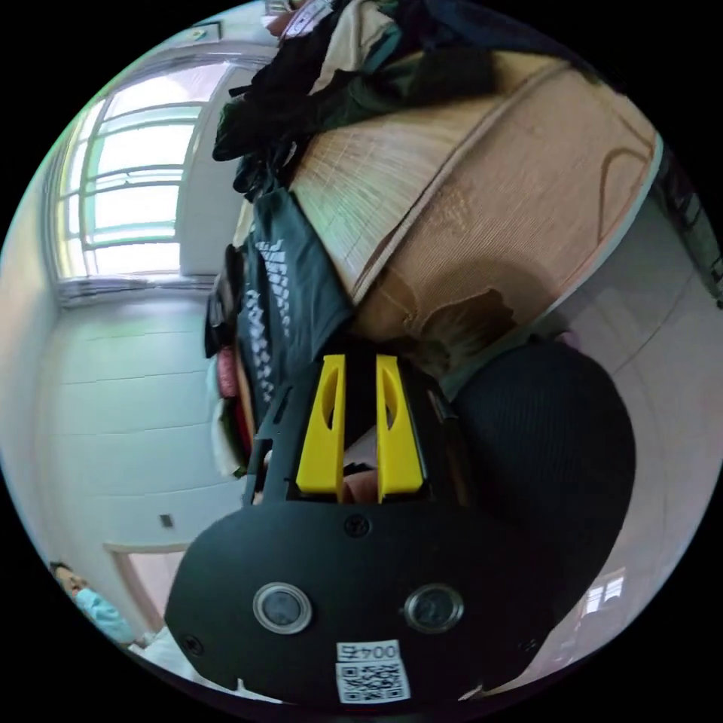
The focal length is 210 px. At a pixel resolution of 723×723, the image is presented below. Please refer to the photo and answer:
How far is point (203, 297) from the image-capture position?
7.473 ft

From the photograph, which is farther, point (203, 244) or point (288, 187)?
point (203, 244)

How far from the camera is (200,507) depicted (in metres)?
1.31

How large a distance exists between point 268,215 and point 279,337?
335mm

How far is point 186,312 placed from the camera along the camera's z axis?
2.09 m

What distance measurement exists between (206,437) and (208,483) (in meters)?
0.45

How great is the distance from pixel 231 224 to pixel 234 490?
272.5 centimetres

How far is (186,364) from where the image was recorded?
1849 millimetres

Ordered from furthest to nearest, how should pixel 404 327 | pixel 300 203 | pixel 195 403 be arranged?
1. pixel 195 403
2. pixel 300 203
3. pixel 404 327

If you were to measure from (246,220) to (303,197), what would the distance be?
3.173ft

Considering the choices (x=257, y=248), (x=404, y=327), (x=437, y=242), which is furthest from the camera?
(x=257, y=248)

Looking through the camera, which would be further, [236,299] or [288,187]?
[236,299]

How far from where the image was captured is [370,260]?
0.535 feet

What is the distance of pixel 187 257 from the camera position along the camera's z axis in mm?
1820

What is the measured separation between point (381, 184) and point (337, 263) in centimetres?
9.0

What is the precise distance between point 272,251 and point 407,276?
0.35 meters

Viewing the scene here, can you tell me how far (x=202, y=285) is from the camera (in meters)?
2.15

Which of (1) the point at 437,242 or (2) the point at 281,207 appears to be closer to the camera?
(1) the point at 437,242

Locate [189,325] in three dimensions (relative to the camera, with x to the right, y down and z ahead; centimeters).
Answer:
(-215.8, -53.1, 204.8)

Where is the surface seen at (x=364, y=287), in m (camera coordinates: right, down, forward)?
(0.000, -0.069, 0.172)

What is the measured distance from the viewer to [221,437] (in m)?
0.97

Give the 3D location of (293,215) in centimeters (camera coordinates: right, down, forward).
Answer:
(-12.2, -26.2, 29.6)

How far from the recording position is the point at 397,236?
14.1 centimetres
